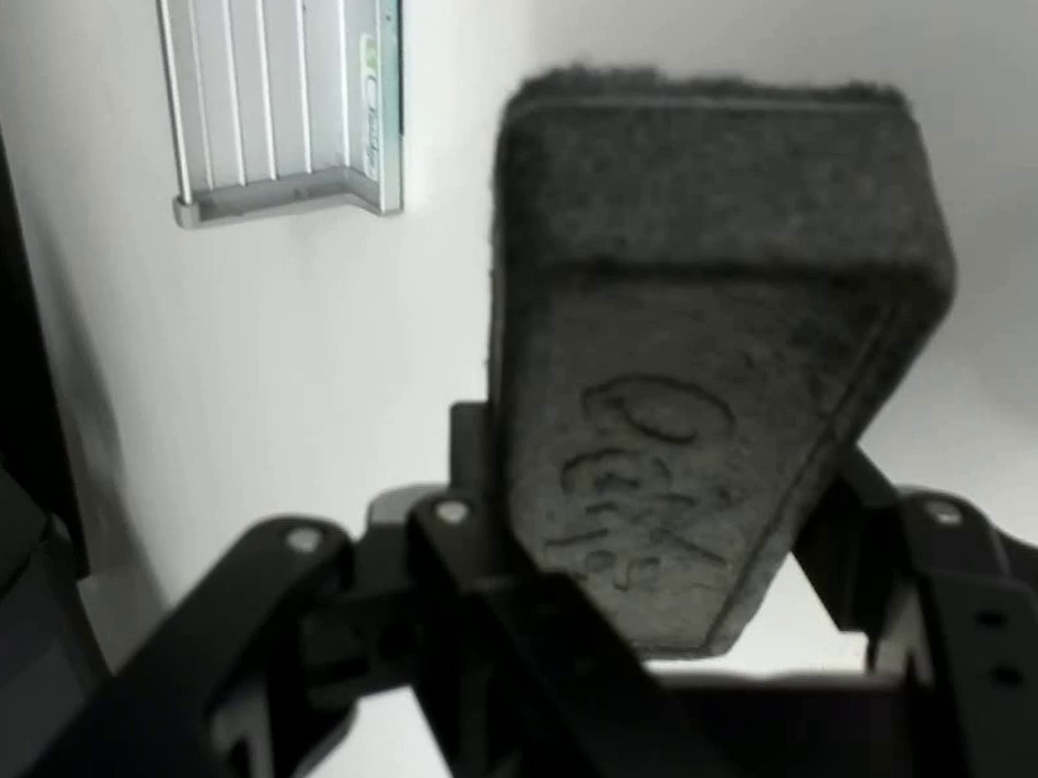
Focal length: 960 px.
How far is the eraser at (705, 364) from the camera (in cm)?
10.8
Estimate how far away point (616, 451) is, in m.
0.125
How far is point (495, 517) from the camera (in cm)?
12.4
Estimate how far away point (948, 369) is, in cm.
18.9
